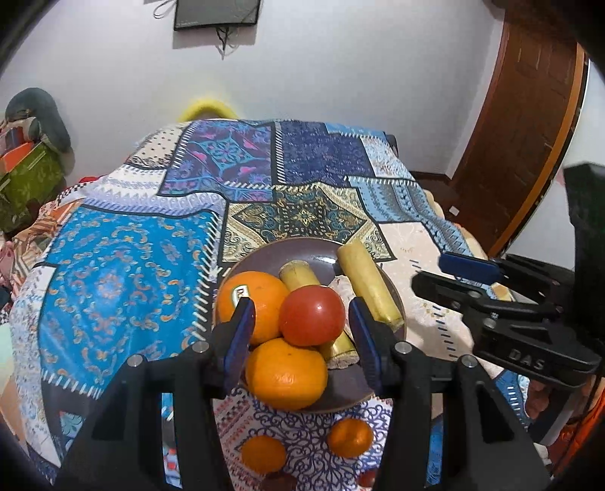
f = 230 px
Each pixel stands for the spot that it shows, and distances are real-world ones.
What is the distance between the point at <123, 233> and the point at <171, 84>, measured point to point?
Approx. 104.1 centimeters.
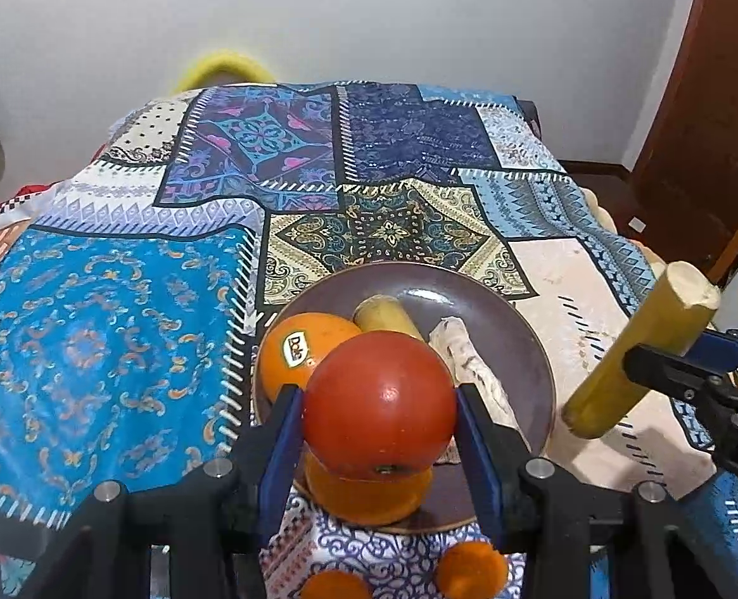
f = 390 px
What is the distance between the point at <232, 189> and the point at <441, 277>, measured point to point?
Approx. 21.5 centimeters.
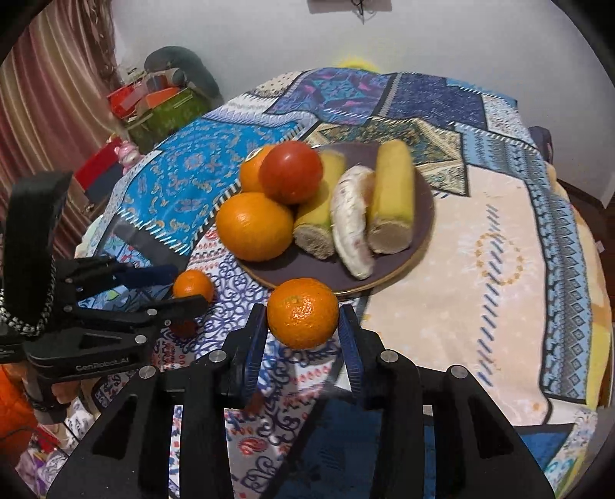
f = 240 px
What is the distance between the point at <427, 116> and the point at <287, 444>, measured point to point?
Approx. 45.8 centimeters.
